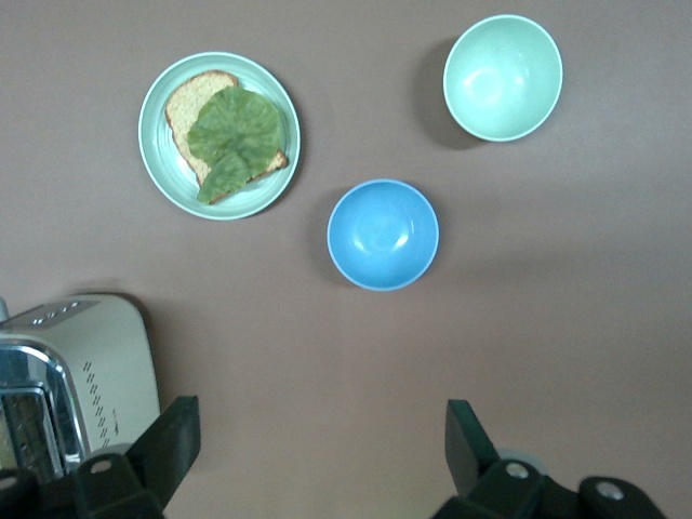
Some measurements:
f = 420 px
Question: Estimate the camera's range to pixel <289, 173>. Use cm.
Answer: 51.9cm.

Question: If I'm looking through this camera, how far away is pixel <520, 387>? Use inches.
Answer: 23.8in.

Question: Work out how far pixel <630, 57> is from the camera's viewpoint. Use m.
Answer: 0.515m.

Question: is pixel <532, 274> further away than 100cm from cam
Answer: No.

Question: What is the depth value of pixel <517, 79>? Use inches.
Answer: 19.9in.

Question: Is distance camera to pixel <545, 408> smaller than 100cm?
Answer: Yes.

